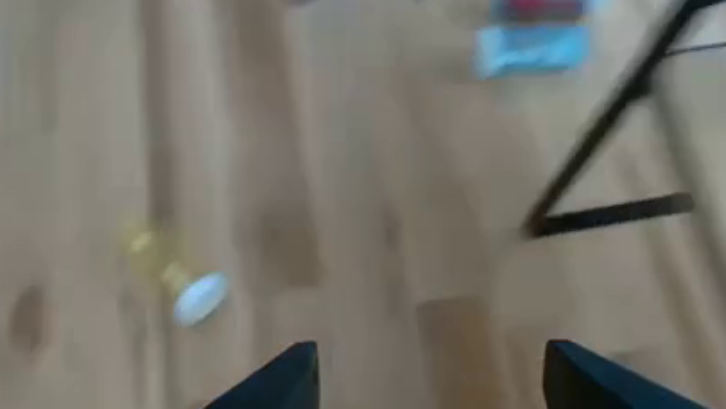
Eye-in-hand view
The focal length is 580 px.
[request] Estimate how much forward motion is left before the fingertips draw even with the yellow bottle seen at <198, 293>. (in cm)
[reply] 17.4 centimeters
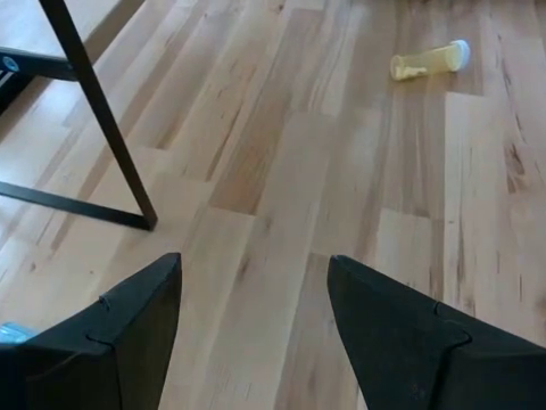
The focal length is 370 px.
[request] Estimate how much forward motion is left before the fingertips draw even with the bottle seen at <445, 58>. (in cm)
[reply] 26.3 centimeters
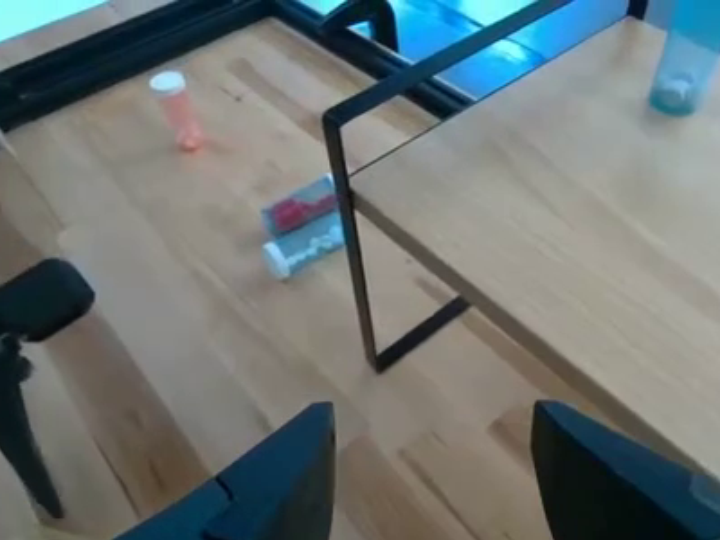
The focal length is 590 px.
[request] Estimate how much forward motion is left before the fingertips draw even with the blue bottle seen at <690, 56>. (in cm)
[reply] 17.1 centimeters
